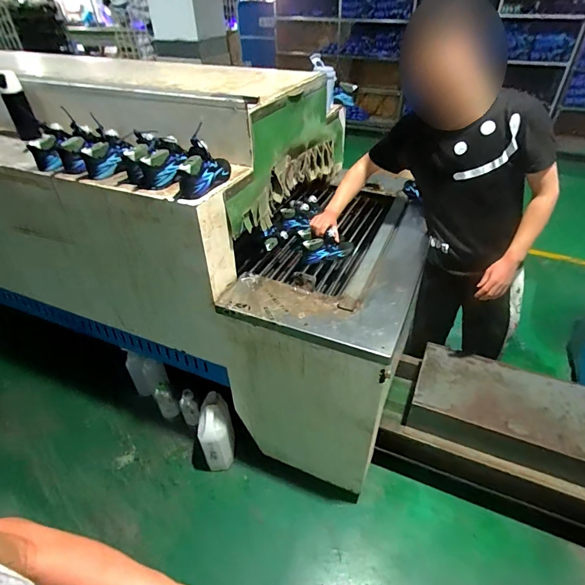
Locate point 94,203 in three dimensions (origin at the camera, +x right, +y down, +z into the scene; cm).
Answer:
(-52.7, -23.8, 103.7)

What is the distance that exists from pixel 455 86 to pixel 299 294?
755mm

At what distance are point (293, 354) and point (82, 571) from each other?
2.397ft

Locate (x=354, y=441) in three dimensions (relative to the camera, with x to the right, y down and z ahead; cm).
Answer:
(19.6, 47.2, 120.0)

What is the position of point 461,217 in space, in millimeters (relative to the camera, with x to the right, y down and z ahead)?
(561, -249, 1261)

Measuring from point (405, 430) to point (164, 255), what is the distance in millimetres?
1038

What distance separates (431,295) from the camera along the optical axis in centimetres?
144.7

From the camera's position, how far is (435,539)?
4.617 feet

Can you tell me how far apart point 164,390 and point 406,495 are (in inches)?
42.44

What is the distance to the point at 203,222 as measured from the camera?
94.0 centimetres

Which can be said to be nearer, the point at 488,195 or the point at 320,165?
the point at 488,195

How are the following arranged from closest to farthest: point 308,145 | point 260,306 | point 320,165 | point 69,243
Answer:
point 260,306 → point 69,243 → point 308,145 → point 320,165

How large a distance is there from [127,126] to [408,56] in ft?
2.715

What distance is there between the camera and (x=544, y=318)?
2.187 m

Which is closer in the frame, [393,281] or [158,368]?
[393,281]

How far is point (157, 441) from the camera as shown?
164.1 cm

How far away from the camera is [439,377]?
1403 mm

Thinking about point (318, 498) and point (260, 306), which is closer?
point (260, 306)

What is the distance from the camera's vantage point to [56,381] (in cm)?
188.8

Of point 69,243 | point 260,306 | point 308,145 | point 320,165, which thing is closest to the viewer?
point 260,306

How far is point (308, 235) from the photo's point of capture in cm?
131.5

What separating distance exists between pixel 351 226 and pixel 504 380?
0.819 metres

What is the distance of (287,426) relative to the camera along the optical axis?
1319 mm
